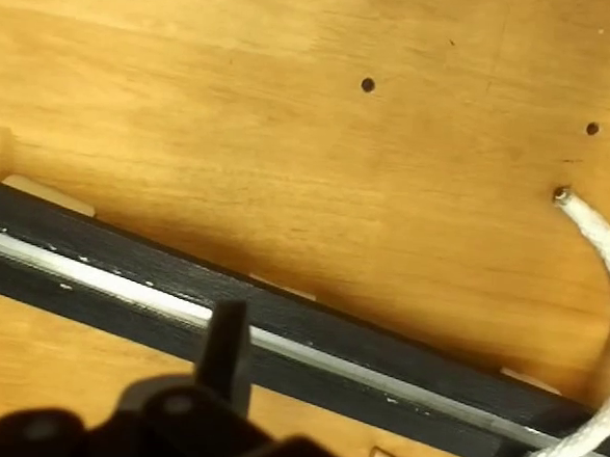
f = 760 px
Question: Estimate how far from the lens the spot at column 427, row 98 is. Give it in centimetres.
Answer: 51.4 centimeters

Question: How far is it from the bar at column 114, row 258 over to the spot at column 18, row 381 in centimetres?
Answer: 16.1 centimeters

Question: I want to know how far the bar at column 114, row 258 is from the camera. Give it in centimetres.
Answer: 48.1 centimeters

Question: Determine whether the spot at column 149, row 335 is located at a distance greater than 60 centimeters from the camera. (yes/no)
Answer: No

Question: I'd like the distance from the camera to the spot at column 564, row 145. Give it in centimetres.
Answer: 53.1 centimeters

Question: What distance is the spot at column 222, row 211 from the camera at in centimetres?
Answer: 53.3 centimeters

